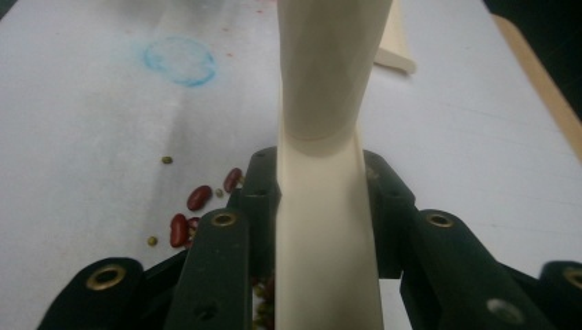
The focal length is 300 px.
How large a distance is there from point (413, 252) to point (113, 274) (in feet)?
0.217

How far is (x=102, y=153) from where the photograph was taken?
15.7cm

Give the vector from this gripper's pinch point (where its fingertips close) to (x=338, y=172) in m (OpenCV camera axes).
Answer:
(0.006, -0.004, -0.020)

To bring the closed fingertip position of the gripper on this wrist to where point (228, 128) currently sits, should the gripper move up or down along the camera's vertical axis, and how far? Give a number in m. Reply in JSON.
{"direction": "up", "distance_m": 0.030}

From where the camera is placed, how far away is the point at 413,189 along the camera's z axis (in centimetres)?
21.3

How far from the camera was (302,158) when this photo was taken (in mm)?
96

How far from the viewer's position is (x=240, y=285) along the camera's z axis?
5.3 cm

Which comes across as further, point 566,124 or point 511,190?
point 566,124

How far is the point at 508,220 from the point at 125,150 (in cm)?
27.1

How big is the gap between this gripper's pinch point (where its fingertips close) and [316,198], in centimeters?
2.5

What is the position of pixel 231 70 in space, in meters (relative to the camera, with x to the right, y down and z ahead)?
(-0.043, -0.068, 0.217)

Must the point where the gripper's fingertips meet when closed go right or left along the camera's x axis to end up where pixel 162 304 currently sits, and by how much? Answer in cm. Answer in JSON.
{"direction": "left", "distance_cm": 3.6}

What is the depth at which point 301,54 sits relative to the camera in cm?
7.6

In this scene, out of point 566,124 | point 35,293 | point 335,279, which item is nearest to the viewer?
point 335,279

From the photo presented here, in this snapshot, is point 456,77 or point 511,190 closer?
point 511,190

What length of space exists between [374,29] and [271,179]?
48mm

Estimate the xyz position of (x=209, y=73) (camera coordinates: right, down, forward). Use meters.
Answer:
(-0.057, -0.064, 0.209)

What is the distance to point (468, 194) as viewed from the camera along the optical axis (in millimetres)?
229

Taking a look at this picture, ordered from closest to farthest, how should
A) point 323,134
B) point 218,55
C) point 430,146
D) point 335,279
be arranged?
point 335,279 < point 323,134 < point 218,55 < point 430,146

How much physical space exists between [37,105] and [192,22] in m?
0.122

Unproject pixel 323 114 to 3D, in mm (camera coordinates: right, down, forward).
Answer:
(10, -15, 90)

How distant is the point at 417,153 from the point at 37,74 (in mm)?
256

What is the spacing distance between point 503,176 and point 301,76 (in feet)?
0.825

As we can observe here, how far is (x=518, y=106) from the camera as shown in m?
0.326

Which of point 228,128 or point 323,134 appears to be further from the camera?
point 228,128

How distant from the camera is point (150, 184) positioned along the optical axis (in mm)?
156

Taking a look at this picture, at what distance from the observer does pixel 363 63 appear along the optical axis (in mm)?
78
